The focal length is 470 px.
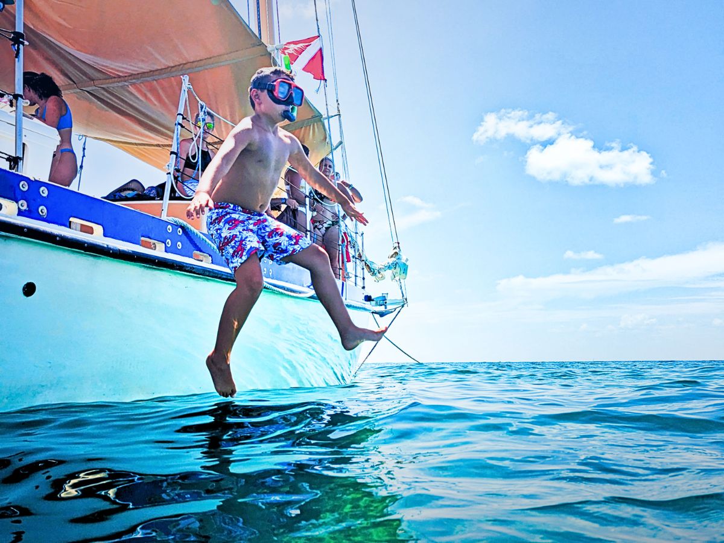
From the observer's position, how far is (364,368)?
12.4 m

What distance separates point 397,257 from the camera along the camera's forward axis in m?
7.00

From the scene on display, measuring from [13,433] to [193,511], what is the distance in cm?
122

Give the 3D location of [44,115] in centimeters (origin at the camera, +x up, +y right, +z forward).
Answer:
(125, -254, 380)

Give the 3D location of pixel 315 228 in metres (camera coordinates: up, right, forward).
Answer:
(0.53, -0.58, 5.88)

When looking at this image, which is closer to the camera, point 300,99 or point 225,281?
point 300,99

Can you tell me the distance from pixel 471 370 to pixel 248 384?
605cm

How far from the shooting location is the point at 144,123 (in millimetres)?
7199

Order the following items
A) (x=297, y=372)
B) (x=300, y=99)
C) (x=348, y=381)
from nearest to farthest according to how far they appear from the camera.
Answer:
(x=300, y=99) < (x=297, y=372) < (x=348, y=381)

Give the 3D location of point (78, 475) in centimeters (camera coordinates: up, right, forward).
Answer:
(-52, -73, 122)

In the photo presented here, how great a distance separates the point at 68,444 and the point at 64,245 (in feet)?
4.06

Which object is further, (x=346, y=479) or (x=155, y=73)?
(x=155, y=73)

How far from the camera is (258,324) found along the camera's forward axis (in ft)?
12.2

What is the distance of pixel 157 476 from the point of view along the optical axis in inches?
47.6

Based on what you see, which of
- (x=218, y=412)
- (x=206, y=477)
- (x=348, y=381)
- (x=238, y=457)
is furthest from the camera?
(x=348, y=381)

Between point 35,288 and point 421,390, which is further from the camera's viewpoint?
point 421,390

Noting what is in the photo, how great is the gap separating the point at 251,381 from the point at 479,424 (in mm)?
2070

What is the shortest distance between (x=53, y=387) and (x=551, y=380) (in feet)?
17.4

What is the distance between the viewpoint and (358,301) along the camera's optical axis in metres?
6.45

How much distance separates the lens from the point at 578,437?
1.82 meters

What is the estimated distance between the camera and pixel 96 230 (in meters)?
2.65

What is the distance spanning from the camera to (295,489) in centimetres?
112

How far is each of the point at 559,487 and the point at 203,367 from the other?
2577 millimetres
